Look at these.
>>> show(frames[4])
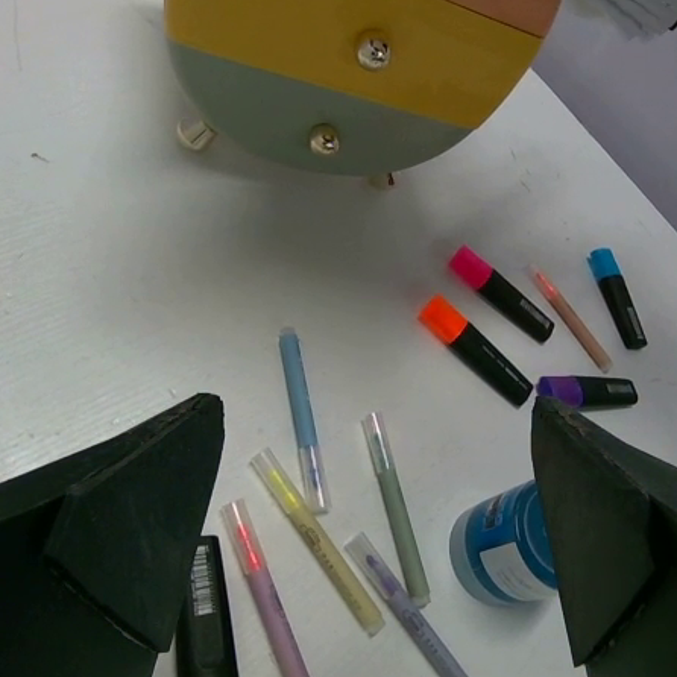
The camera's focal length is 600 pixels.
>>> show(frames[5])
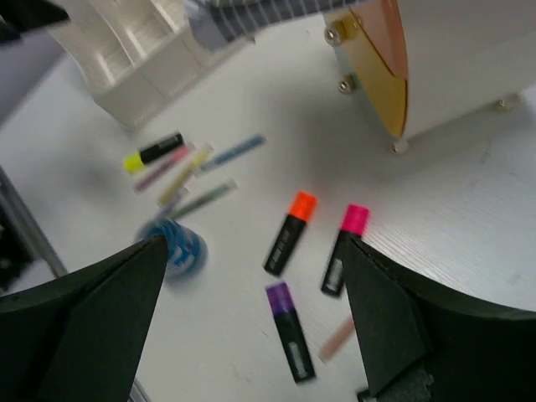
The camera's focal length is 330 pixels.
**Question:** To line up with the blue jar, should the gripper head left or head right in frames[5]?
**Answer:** left

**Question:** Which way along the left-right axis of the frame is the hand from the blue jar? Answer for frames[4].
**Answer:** left

